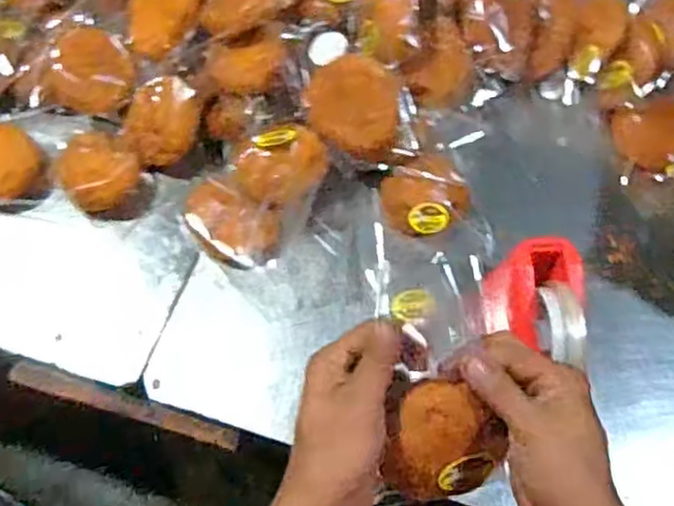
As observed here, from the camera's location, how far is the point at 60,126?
80.2 centimetres

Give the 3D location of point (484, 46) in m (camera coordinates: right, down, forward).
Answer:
(0.165, -0.231, 0.784)

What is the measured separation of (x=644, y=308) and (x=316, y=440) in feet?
1.52

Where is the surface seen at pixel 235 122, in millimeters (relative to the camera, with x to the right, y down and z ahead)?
(-108, -139, 746)

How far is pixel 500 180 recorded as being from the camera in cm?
81.2

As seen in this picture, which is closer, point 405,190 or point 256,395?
point 256,395

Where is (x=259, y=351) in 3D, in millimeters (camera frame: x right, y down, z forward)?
(-79, 100, 715)

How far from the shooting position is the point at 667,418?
0.70 meters

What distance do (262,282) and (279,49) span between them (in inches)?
9.49

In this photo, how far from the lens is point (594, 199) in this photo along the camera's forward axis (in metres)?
0.77

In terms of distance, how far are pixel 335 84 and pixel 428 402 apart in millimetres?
390

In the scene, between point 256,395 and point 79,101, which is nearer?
point 256,395

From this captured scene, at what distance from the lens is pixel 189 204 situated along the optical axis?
0.75m

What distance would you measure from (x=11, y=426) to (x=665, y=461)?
4.247ft

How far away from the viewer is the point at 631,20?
794 millimetres

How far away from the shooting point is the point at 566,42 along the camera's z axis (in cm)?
80.4

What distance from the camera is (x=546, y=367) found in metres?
0.42

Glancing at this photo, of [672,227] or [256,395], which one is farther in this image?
[672,227]

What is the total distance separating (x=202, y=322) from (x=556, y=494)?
43.4 cm

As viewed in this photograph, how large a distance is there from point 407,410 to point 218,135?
434 mm

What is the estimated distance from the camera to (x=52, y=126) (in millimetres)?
801
